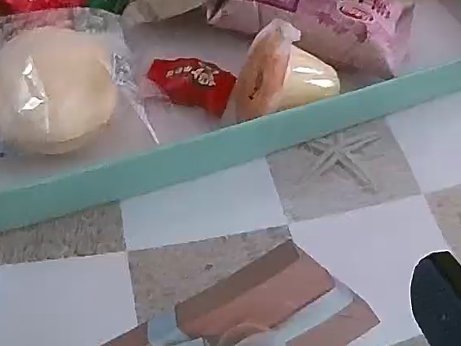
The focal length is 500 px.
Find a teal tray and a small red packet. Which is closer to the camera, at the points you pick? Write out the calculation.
Teal tray: pixel (33, 201), depth ≈ 18.5 cm
Small red packet: pixel (191, 83), depth ≈ 23.6 cm
Compare the depths: 18.5 < 23.6
Closer to the camera: teal tray
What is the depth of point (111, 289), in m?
0.183
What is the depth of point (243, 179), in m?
0.218
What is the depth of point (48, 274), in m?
0.186
